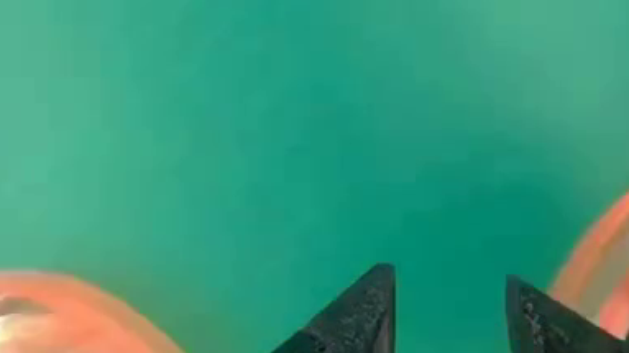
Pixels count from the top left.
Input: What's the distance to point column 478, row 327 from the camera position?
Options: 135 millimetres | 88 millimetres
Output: 135 millimetres
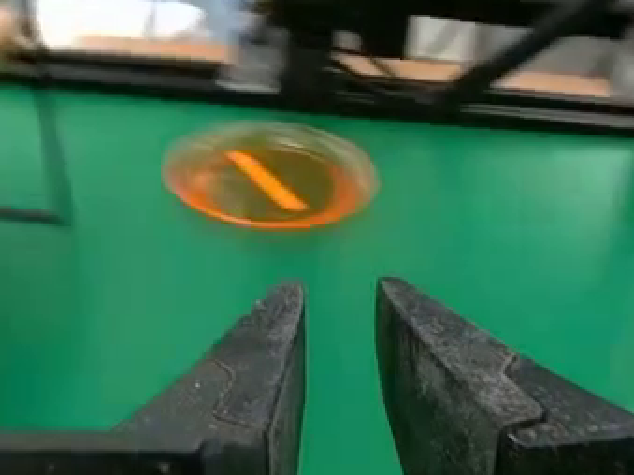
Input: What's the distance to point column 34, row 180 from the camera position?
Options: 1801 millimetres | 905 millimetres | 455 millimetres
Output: 455 millimetres
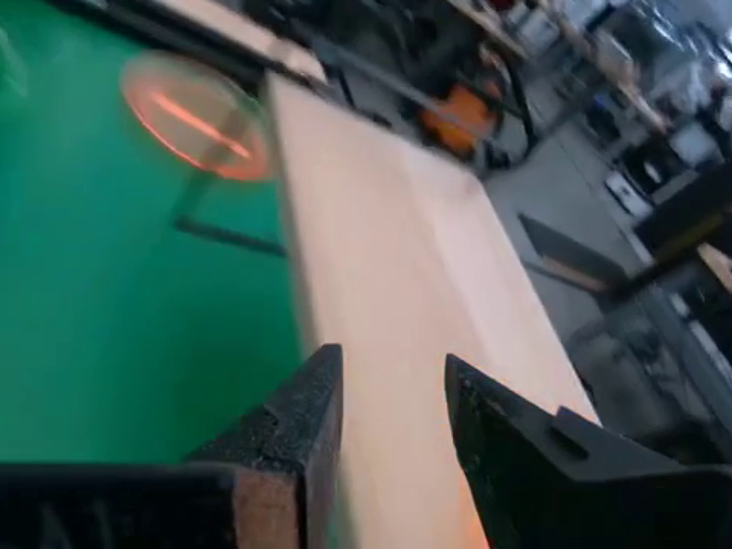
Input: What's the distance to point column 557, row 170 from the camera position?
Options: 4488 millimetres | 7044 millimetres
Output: 4488 millimetres
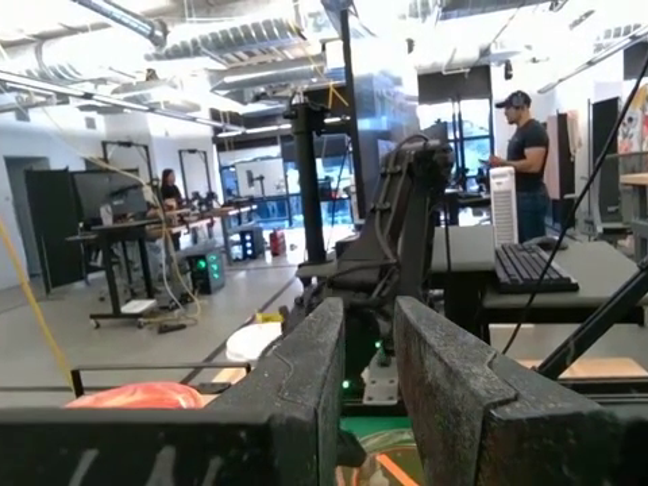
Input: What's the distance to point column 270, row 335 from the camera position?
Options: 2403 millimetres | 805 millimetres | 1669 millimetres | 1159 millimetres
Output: 1669 millimetres
